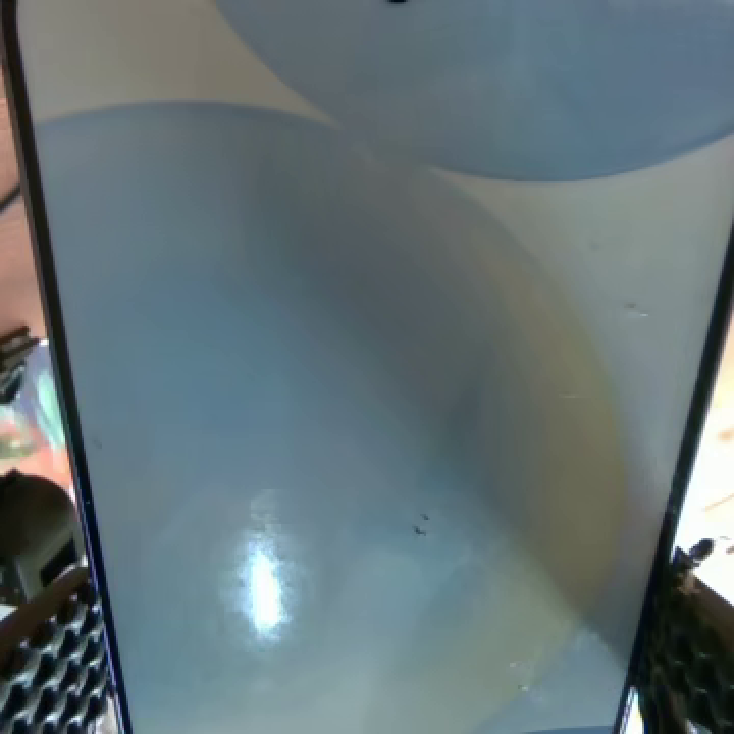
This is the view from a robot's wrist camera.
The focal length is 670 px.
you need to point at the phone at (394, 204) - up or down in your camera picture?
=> Move up in the image.
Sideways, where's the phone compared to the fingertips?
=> From here, 0.006 metres right.
